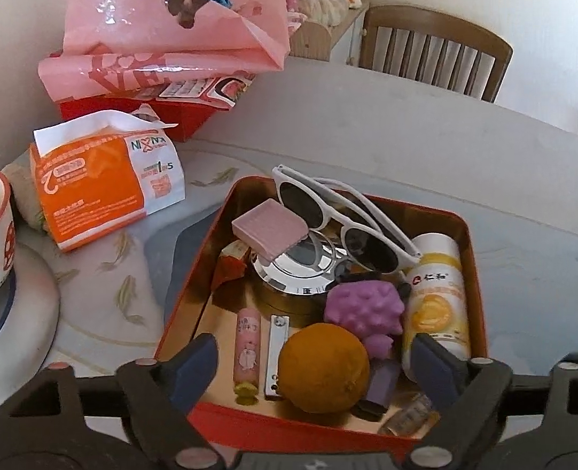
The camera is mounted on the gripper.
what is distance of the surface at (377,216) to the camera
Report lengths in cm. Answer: 26.5cm
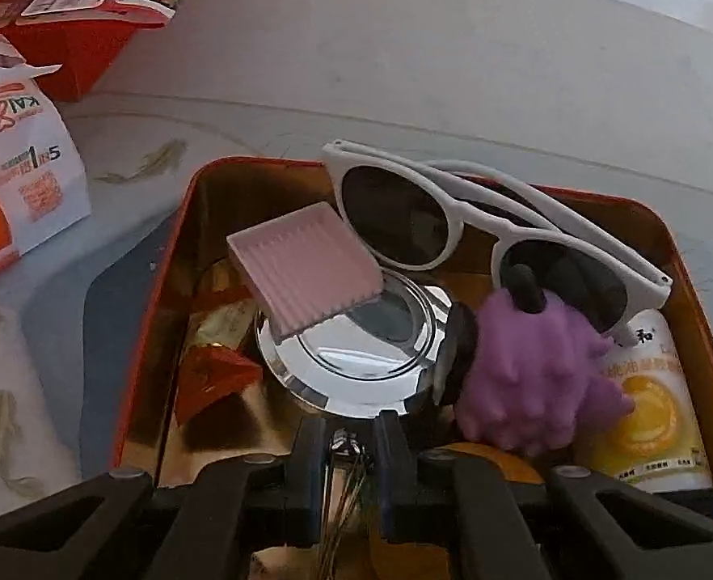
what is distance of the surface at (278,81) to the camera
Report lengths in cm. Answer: 36.1cm
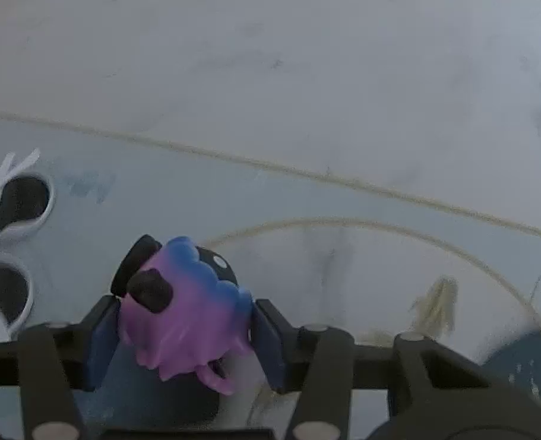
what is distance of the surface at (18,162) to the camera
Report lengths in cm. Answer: 25.0cm
